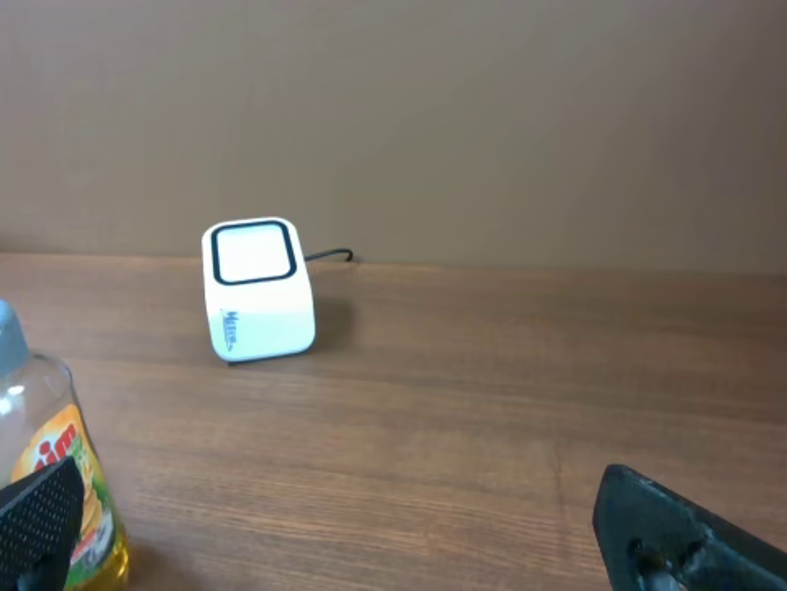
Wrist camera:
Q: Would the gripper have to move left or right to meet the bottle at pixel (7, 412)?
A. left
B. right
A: A
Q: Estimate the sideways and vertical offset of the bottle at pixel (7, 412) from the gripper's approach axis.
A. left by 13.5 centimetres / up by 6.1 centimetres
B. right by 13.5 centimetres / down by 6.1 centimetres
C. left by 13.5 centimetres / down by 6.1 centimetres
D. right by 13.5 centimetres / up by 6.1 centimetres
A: C
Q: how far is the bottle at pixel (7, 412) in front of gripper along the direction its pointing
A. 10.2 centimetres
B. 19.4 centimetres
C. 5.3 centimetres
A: A
